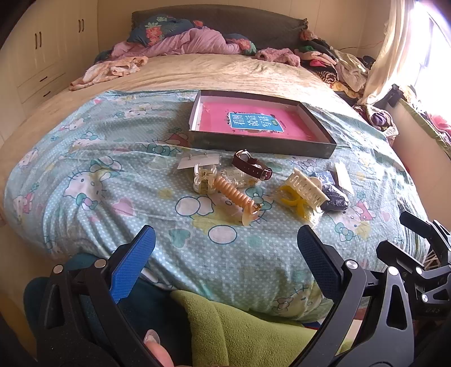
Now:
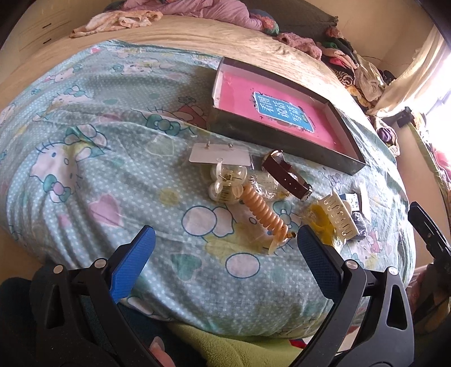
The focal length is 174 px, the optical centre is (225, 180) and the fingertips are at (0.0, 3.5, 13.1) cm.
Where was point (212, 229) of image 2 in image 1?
[197, 210]
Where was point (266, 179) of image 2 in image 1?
[234, 171]
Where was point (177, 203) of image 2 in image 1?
[171, 197]
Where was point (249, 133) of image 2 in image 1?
[222, 144]
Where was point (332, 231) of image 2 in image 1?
[304, 203]
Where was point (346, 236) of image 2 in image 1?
[316, 203]
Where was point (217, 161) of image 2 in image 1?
[195, 165]
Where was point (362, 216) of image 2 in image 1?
[339, 188]
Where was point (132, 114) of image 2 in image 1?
[136, 146]
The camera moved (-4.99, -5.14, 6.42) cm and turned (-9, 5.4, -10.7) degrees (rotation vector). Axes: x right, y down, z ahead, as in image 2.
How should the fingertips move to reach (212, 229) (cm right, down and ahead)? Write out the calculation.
Match in image 1: (197, 210)
Lens distortion: small
Without the rotation = (197, 210) rotated by (9, -5.4, 10.7) degrees = (178, 176)
Shift in y = 176 − 229 = -53 px
Pixels from centre = 176 − 180 = -4 px
Depth = (focal length × move down − pixels from centre × move ahead) / shift = (174 × (-5.14) − (-4) × 6.42) / (-53) = (-894.36 − (-25.68)) / (-53) = -868.68 / (-53) = 16.4 cm
Right of the camera = (x − centre x) × depth / focal length = (212 − 225) × 16.4 / 174 = -1.2 cm
Down from the camera = (y − centre y) × depth / focal length = (229 − 180) × 16.4 / 174 = 4.6 cm
From the fingertips = (right, down, depth) − fingertips = (-1.2, 4.6, 16.4) − (0.0, 3.5, 13.1) = (-1.2, 1.1, 3.3) cm
Would the fingertips close on that exact spot? no
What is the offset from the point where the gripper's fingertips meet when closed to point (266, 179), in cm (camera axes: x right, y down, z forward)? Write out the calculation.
Match in image 1: (234, 171)
Lens distortion: small
Without the rotation = (234, 171) rotated by (9, -5.4, 10.7) degrees = (222, 144)
Shift in x = 222 − 266 = -44 px
Pixels from centre = 222 − 225 = -3 px
Depth = (focal length × move right − pixels from centre × move ahead) / shift = (174 × (-4.99) − (-3) × 6.42) / (-44) = (-868.26 − (-19.26)) / (-44) = -849 / (-44) = 19.3 cm
Right of the camera = (x − centre x) × depth / focal length = (266 − 225) × 19.3 / 174 = 4.5 cm
Down from the camera = (y − centre y) × depth / focal length = (179 − 180) × 19.3 / 174 = -0.1 cm
From the fingertips = (right, down, depth) − fingertips = (4.5, -0.1, 19.3) − (0.0, 3.5, 13.1) = (4.5, -3.6, 6.2) cm
Would the fingertips close on that exact spot? no
